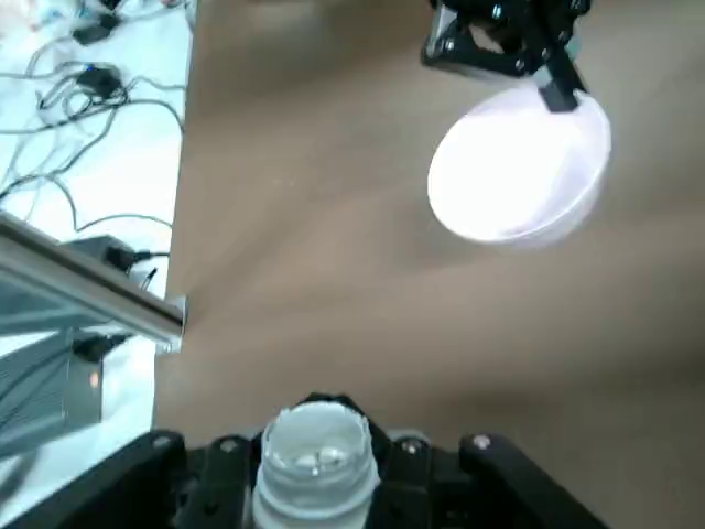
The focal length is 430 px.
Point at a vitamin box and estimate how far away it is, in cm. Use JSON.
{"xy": [314, 456], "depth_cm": 10.8}
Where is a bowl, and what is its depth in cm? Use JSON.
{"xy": [518, 165], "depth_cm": 34.3}
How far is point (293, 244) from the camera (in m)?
0.568
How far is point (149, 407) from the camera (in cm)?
53.0
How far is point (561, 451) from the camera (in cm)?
38.2
